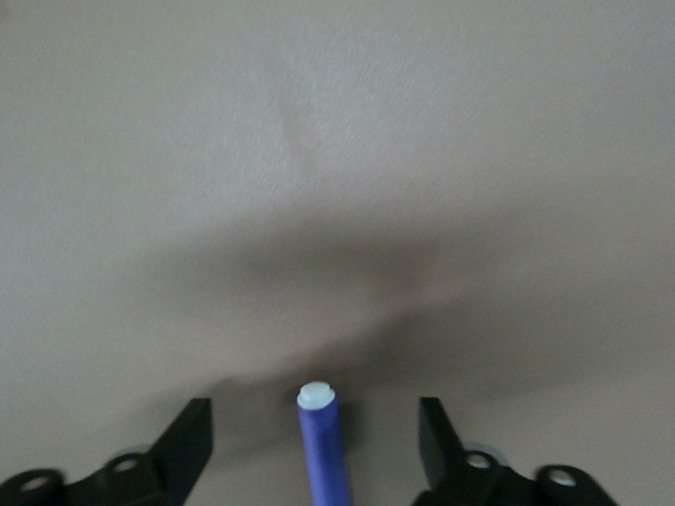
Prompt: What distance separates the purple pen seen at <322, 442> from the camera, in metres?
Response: about 0.151 metres

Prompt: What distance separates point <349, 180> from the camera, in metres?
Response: about 0.147 metres

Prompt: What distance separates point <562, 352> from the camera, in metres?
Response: about 0.159 metres

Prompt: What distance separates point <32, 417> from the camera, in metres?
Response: about 0.164 metres

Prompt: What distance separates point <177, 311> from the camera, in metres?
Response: about 0.156 metres

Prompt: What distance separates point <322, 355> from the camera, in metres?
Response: about 0.160 metres

